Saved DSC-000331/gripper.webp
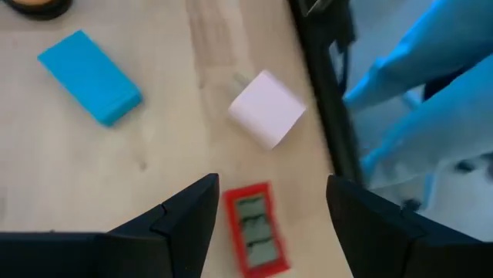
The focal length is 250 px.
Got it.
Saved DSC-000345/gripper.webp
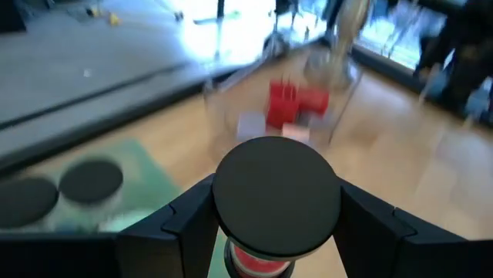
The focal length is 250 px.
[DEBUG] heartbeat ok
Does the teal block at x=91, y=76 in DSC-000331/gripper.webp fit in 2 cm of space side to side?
nope
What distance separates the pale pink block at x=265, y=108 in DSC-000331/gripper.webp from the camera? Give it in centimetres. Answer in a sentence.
It's about 17.9 cm away.
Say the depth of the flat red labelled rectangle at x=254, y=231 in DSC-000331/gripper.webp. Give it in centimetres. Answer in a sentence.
Its depth is about 17.3 cm.
